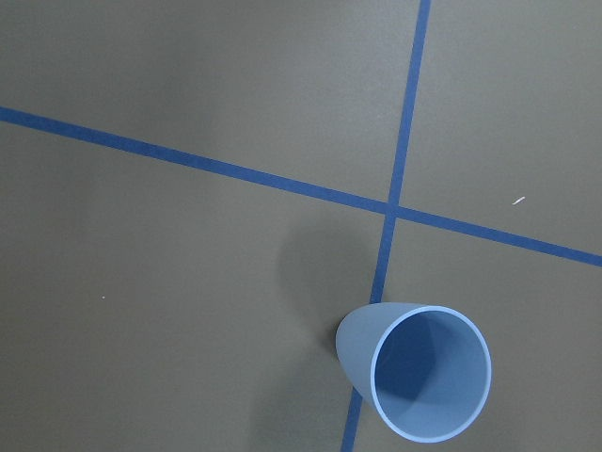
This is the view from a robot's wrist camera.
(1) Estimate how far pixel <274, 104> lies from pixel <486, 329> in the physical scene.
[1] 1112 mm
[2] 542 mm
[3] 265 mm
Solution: 3
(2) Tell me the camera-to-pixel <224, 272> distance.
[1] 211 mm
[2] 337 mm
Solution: 2
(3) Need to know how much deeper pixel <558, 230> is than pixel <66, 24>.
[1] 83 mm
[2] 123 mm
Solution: 1
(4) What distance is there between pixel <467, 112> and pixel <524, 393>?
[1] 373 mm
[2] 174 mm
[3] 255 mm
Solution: 3
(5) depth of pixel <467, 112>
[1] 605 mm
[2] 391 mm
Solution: 2
